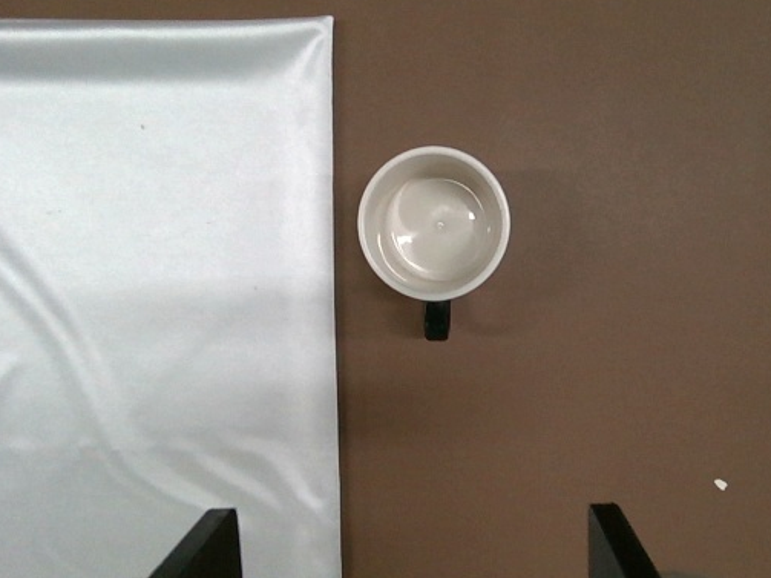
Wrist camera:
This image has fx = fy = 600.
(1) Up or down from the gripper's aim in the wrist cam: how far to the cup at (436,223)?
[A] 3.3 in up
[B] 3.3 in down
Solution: A
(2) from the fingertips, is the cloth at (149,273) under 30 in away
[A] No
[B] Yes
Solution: B
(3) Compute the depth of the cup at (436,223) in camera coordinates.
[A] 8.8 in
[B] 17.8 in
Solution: B
